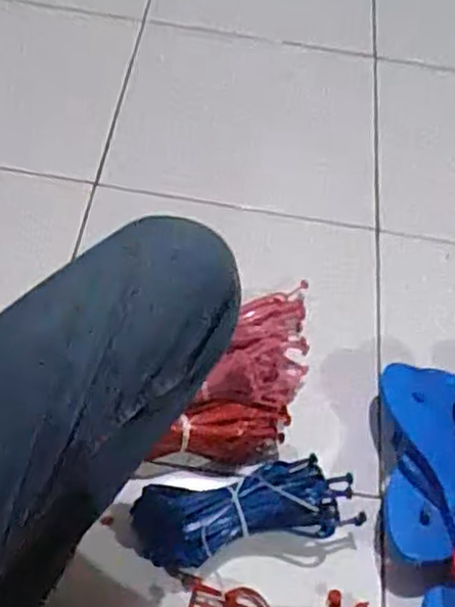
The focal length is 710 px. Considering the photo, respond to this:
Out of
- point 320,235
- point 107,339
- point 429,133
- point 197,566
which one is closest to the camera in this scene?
point 107,339

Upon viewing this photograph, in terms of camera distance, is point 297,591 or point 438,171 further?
point 438,171

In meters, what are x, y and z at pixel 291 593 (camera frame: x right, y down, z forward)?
(0.064, 0.289, 0.693)

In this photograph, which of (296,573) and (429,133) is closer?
(296,573)

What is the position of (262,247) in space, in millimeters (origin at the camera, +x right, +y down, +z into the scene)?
(50, -81, 1042)

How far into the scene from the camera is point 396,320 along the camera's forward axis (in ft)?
3.63

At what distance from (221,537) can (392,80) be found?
2.864 feet

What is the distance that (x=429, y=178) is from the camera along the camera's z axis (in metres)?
1.40

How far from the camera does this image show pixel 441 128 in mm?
1291

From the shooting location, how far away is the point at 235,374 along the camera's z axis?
0.73 m

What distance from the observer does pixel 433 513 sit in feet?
2.30

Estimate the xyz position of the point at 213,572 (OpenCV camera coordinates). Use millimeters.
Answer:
(-14, 265, 680)

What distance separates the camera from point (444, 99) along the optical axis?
4.052ft

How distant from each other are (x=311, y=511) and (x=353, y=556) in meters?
0.08

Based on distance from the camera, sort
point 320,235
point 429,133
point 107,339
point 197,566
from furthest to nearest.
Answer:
point 429,133, point 320,235, point 197,566, point 107,339

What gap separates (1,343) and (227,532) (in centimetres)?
30.9

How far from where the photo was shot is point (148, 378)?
0.48m

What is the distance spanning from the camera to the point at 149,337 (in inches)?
19.12

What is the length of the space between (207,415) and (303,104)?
2.637 feet

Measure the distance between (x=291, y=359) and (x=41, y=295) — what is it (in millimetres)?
380

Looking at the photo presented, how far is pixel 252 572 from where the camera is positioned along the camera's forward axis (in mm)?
692

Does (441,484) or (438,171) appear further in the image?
(438,171)

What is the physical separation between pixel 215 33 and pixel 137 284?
898 millimetres
